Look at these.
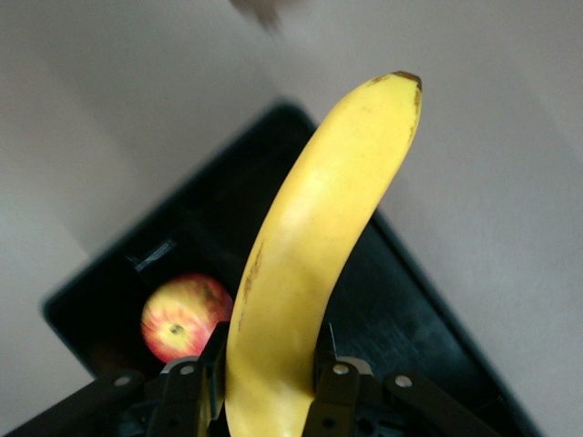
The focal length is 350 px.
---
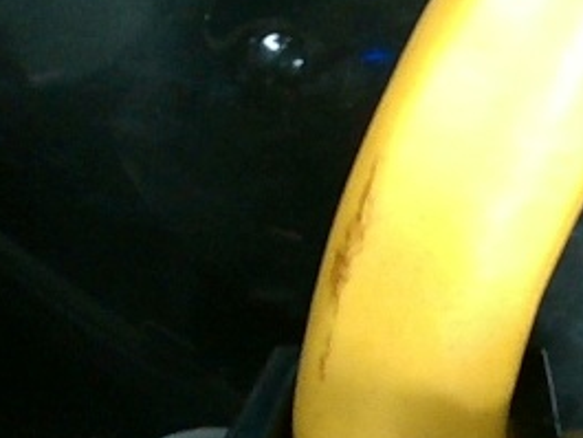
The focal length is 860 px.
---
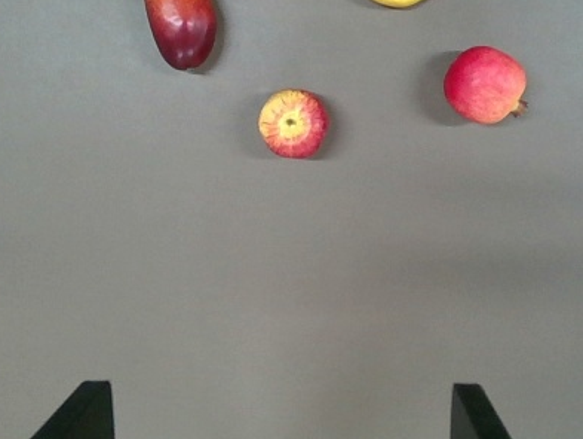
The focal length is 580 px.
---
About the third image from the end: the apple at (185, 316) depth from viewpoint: 27.5 centimetres
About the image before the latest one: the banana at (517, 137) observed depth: 11.1 centimetres
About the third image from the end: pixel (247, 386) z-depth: 12.1 centimetres
